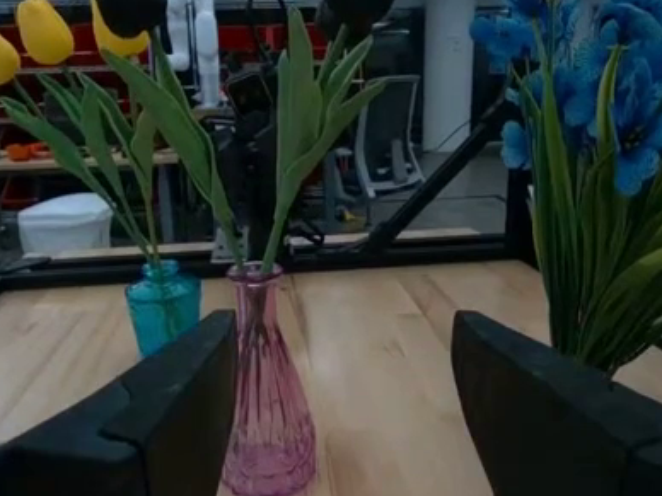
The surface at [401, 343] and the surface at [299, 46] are 361mm apart.
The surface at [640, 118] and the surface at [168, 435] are 192mm apart.
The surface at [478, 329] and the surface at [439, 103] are 5613mm apart.
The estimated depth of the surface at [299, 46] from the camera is 272mm.
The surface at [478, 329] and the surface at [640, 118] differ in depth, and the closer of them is the surface at [478, 329].
